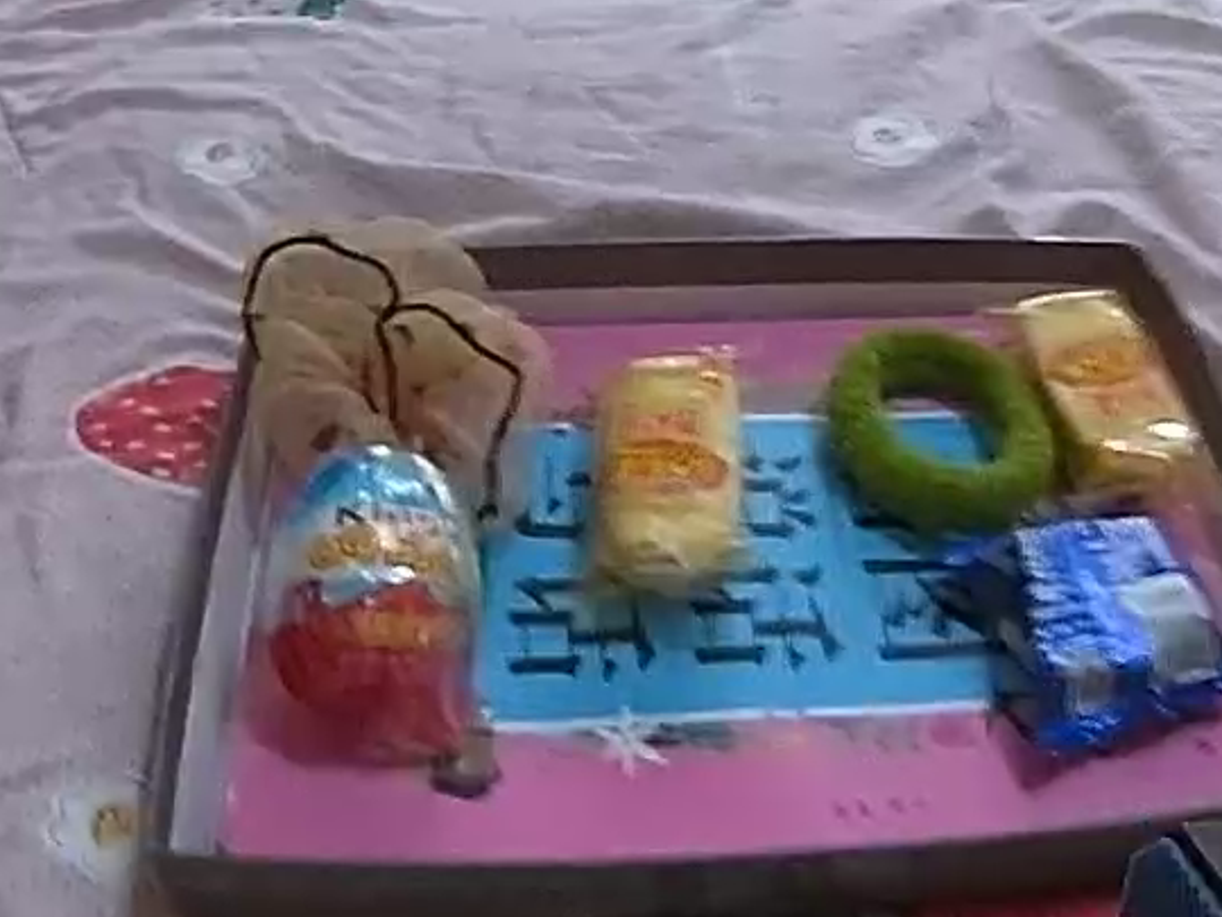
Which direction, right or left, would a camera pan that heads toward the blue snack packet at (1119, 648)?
Right.

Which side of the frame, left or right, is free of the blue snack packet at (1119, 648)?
Left.

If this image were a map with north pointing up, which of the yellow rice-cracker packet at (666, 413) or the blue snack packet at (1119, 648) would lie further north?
The yellow rice-cracker packet.

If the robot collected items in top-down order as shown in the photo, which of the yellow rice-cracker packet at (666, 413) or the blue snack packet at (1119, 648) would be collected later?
The blue snack packet.

